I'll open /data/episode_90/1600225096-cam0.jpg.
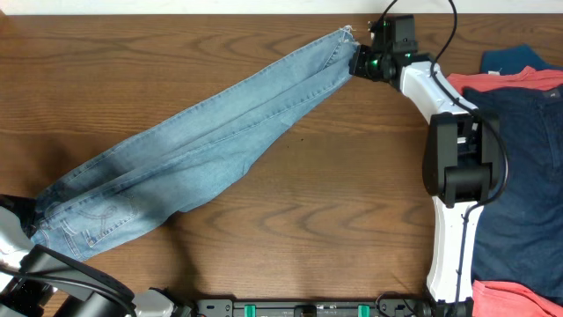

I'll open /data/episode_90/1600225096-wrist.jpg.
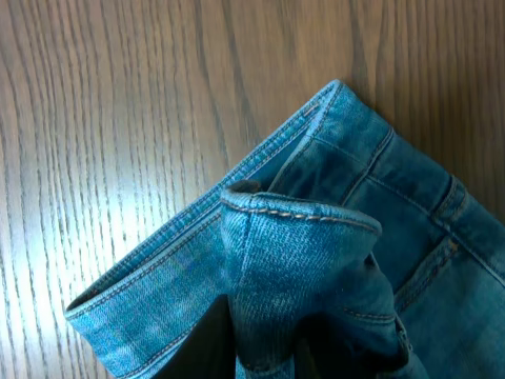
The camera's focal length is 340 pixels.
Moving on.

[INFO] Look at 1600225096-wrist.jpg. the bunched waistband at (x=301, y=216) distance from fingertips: 4 centimeters
